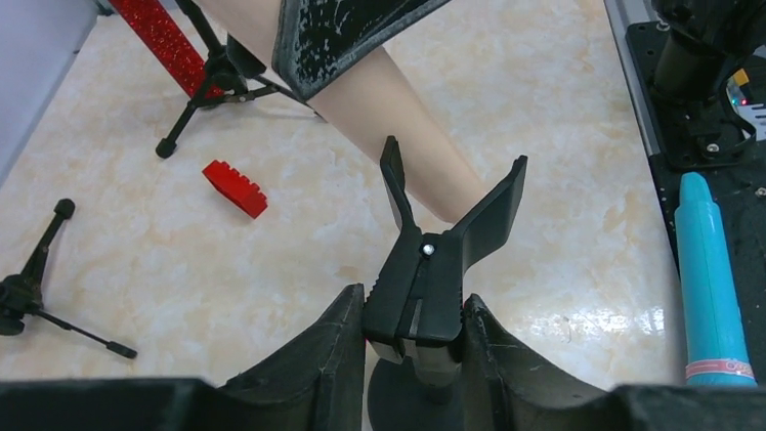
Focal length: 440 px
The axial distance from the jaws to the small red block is 23.7cm.
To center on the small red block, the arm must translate left.
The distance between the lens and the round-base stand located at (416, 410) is 32.3cm.
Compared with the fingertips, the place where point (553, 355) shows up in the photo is lower.
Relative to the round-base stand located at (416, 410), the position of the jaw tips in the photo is higher.
